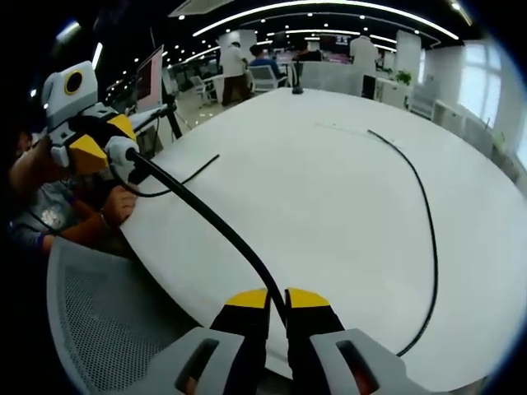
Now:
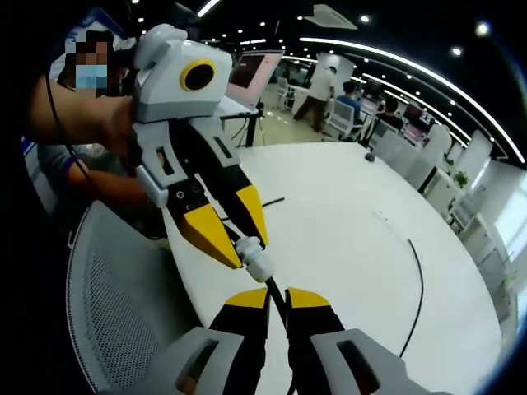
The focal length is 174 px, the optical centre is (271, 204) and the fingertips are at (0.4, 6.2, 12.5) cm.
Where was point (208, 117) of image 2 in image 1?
[93, 105]
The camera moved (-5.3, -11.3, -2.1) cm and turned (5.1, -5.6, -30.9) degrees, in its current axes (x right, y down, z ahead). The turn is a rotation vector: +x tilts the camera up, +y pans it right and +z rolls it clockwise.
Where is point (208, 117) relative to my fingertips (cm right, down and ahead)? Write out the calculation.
Match in image 1: (93, 105)
Lens distortion: too large to triangulate
Estimated depth ≈ 13.9 cm
Right of the camera ≈ -5.8 cm
Down from the camera ≈ -8.1 cm
Offset = (right, down, depth) - fingertips = (-5.8, -8.1, 13.9) - (0.4, 6.2, 12.5) = (-6.2, -14.3, 1.4) cm
If I closed now, would that point be between the fingertips? no
